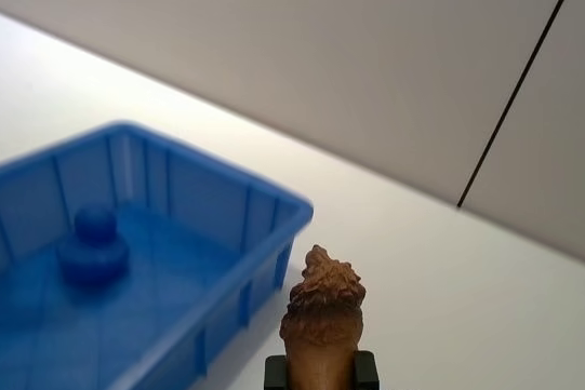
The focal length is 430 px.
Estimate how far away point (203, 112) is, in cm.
54.9
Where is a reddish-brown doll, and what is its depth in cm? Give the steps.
Pixel: (322, 314)
Edges: (284, 348), (353, 357)
Size in the image = √((353 - 284)² + (357 - 348)²) = 70 px
Real size ≈ 2.6 cm
Depth = focal length × real size / size in the image = 430 × 2.6 / 70 = 16.0 cm
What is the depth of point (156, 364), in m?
0.185
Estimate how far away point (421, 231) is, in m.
0.434
